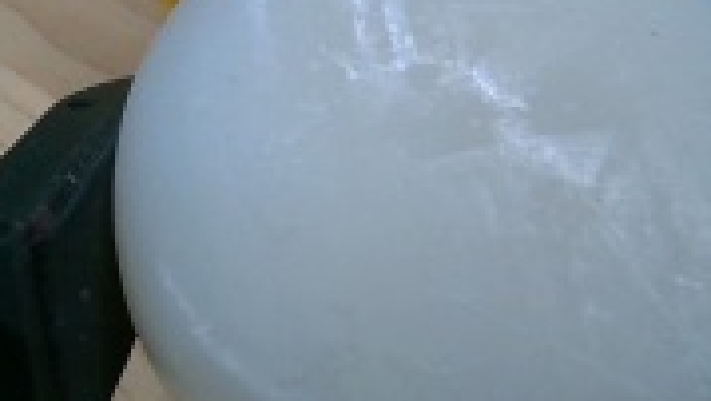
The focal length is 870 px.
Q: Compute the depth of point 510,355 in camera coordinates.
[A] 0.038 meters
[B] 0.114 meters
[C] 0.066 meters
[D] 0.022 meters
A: C
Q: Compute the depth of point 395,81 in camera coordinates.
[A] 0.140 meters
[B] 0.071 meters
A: B
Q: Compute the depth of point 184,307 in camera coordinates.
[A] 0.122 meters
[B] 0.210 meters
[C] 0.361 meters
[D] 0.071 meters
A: D
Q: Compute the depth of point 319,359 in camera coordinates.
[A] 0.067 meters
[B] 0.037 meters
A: A
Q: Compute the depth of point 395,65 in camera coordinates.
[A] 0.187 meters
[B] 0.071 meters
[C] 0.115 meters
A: B
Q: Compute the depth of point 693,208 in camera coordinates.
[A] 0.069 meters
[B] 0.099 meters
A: A
